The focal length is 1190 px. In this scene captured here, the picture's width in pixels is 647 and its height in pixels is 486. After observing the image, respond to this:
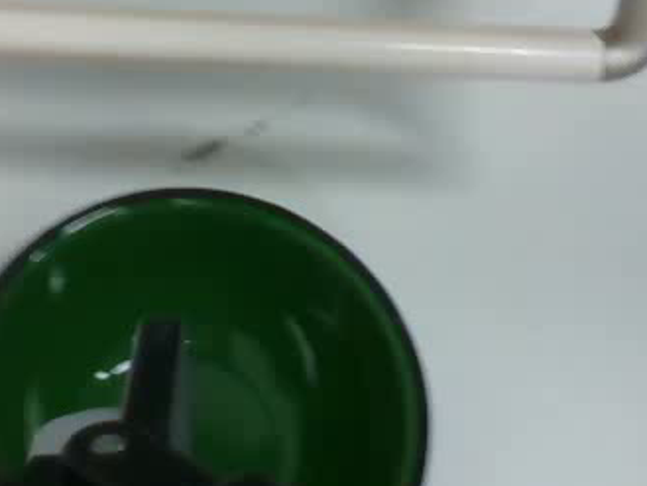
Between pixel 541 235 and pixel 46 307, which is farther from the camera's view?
pixel 541 235

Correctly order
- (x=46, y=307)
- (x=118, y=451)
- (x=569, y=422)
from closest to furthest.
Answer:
(x=118, y=451) → (x=46, y=307) → (x=569, y=422)

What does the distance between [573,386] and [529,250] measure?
2.35 inches

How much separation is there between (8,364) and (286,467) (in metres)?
0.116

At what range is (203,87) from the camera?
494 millimetres

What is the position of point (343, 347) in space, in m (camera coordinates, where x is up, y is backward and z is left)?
(-0.039, -0.446, -0.007)

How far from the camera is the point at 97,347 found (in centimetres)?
42.8

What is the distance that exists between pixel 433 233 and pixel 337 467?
11.4cm

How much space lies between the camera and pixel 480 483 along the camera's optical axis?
0.501 metres

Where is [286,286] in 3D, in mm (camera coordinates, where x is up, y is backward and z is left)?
(-16, -442, 14)

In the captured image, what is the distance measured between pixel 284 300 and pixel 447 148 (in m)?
0.114

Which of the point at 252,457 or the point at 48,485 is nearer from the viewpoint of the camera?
the point at 48,485

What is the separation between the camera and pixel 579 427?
1.682 ft

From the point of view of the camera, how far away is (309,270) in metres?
0.437

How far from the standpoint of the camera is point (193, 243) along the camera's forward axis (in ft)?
1.403

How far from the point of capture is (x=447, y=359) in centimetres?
50.3

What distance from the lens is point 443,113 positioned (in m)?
0.515

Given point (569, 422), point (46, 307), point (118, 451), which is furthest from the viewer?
point (569, 422)

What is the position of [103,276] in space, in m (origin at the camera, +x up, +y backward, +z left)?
(-0.012, -0.419, 0.078)

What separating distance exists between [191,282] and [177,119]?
0.085 metres

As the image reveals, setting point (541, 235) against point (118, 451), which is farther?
point (541, 235)

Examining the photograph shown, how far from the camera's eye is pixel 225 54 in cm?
36.7

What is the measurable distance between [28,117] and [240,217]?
114mm
